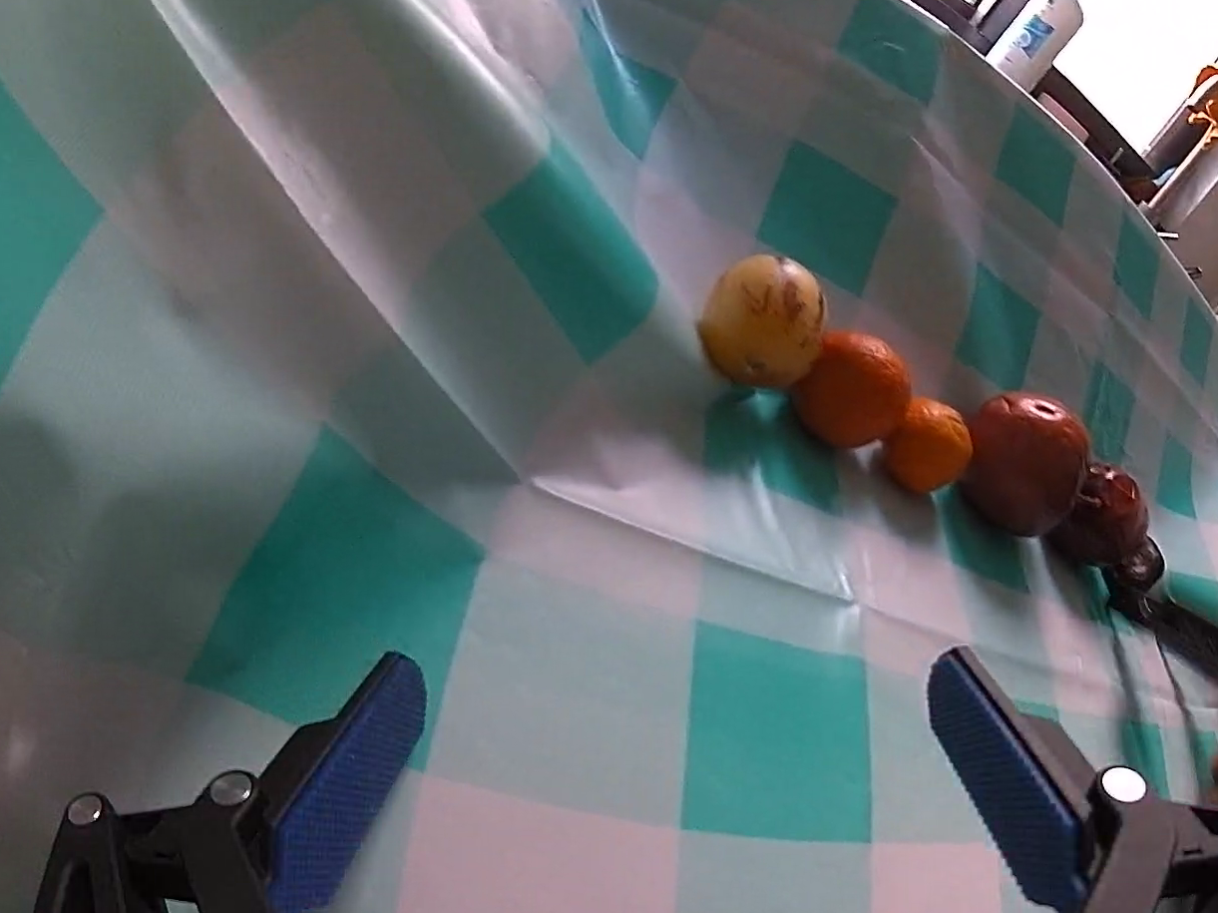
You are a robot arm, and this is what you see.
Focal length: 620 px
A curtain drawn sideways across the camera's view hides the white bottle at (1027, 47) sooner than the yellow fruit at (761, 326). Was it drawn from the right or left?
Right.
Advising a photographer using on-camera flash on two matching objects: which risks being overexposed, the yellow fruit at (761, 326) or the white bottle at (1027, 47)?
The yellow fruit.
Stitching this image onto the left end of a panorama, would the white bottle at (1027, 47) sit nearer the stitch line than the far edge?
Yes.
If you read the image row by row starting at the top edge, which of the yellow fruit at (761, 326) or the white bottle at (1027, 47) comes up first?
The white bottle.
